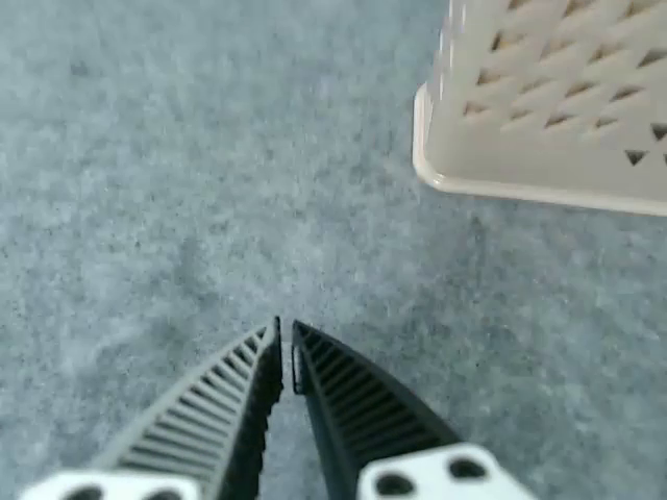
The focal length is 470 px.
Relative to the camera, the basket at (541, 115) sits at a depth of 17.4 centimetres.
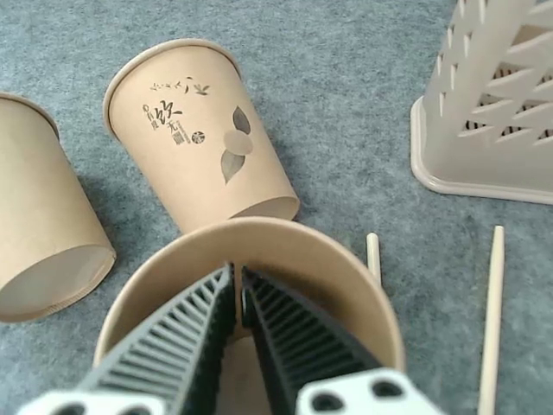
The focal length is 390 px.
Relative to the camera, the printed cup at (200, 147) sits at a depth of 16.3 centimetres.
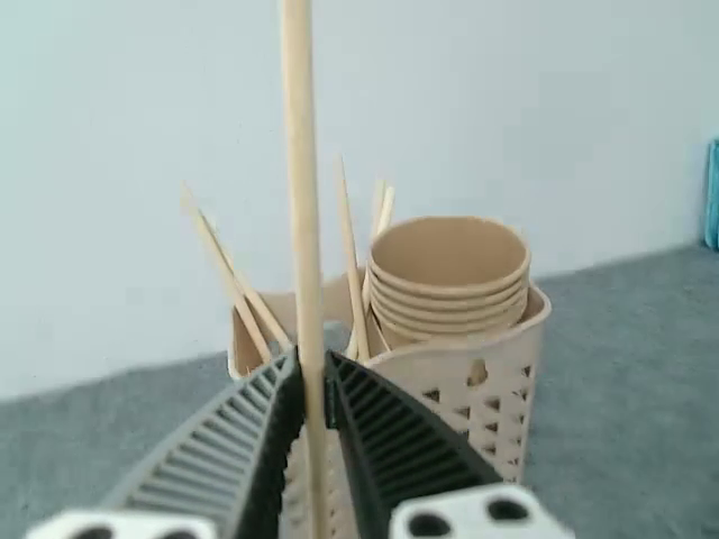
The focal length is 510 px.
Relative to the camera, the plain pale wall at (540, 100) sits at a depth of 44.8 centimetres.
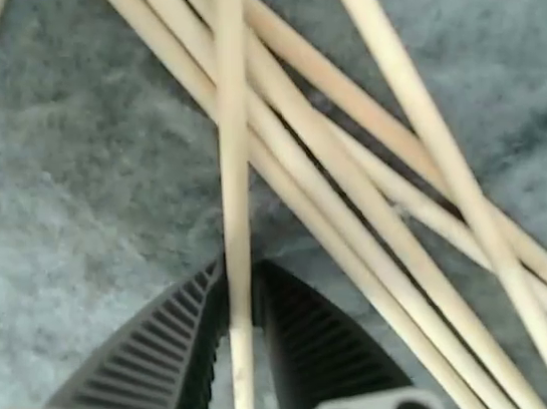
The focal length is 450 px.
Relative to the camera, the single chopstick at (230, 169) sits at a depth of 10.2 centimetres.
